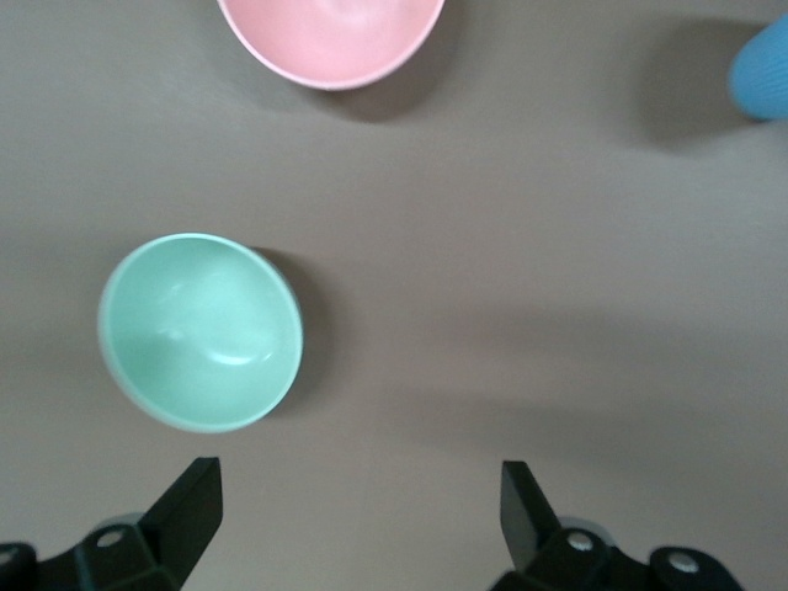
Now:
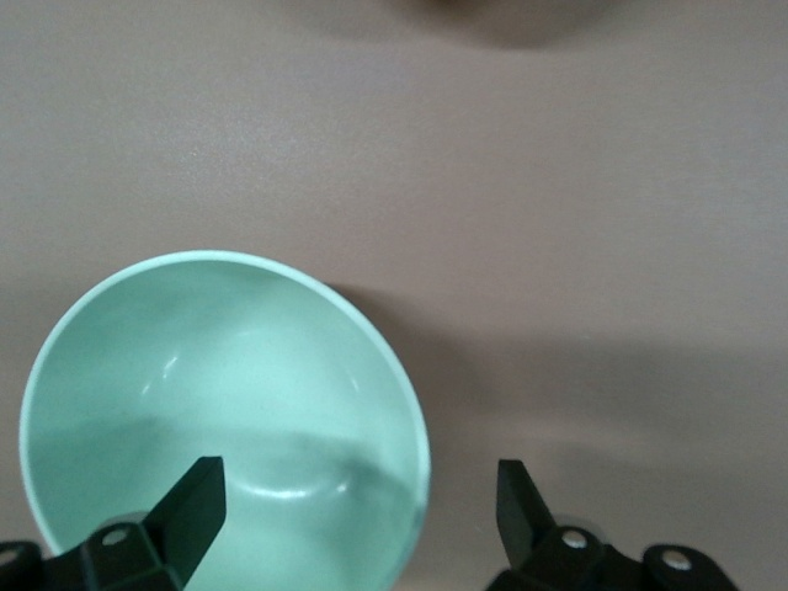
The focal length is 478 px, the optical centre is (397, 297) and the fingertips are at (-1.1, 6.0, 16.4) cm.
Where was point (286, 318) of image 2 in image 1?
[238, 267]
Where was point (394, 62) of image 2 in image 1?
[302, 126]
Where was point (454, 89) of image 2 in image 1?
[335, 143]
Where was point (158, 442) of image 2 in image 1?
[167, 331]
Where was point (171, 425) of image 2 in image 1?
[175, 323]
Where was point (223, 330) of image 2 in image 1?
[203, 272]
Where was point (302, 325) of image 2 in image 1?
[247, 272]
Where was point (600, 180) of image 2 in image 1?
[415, 198]
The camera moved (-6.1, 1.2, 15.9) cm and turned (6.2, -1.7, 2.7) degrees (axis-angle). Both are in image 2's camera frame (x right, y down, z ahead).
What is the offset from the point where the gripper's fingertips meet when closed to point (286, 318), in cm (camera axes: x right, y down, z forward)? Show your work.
In image 1: (238, 267)
Lens distortion: small, but the parallax is too slight for a reliable depth
Depth ≈ 19.2 cm
Right of the camera = (x - centre x) × depth / focal length = (286 - 397) × 19.2 / 478 = -4.5 cm
Down from the camera = (y - centre y) × depth / focal length = (318 - 297) × 19.2 / 478 = 0.8 cm
Offset = (right, down, depth) - fingertips = (-4.5, 0.8, 19.2) - (-1.1, 6.0, 16.4) = (-3.4, -5.2, 2.8) cm
Would the fingertips close on that exact spot? no
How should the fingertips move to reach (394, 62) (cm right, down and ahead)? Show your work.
In image 1: (302, 126)
Lens distortion: small
Without the rotation = (302, 126) rotated by (-6.2, 1.7, -2.7) degrees = (313, 187)
Parallax in y = 187 - 62 = 125 px
Pixels from centre = 187 - 297 = -110 px
Depth = (focal length × move down - pixels from centre × move ahead) / parallax = (478 × 1.2 - (-110) × 15.9) / 125 = (573.6 - (-1749)) / 125 = 2322.6 / 125 = 18.6 cm
Right of the camera = (x - centre x) × depth / focal length = (394 - 397) × 18.6 / 478 = -0.1 cm
Down from the camera = (y - centre y) × depth / focal length = (62 - 297) × 18.6 / 478 = -9.1 cm
Offset = (right, down, depth) - fingertips = (-0.1, -9.1, 18.6) - (-1.1, 6.0, 16.4) = (1.0, -15.1, 2.2) cm
Would the fingertips close on that exact spot? no
